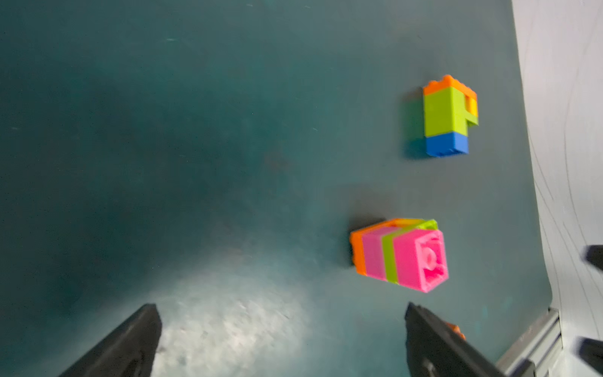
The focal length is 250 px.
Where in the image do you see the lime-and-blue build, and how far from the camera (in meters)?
(444,115), 0.283 meters

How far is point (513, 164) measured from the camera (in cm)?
46.8

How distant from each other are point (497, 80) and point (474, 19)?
106 mm

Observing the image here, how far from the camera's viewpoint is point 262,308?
16.5 centimetres

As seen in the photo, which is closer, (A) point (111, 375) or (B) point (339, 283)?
(A) point (111, 375)

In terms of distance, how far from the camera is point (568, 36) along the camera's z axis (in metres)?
0.52

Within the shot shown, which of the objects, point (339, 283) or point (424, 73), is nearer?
point (339, 283)

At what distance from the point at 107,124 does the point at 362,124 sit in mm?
193

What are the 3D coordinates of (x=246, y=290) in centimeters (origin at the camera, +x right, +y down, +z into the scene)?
(-3.5, 5.9, 15.9)

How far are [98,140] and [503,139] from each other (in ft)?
1.81

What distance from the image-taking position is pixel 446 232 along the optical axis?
312 millimetres

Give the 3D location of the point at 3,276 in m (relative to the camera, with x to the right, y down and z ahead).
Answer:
(-0.122, 0.034, 0.096)

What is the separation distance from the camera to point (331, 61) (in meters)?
0.22

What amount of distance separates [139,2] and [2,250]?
0.424 feet

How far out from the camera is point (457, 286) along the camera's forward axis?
318 millimetres

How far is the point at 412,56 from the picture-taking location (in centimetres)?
29.5

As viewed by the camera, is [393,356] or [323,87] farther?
[393,356]

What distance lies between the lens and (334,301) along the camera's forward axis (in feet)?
0.66
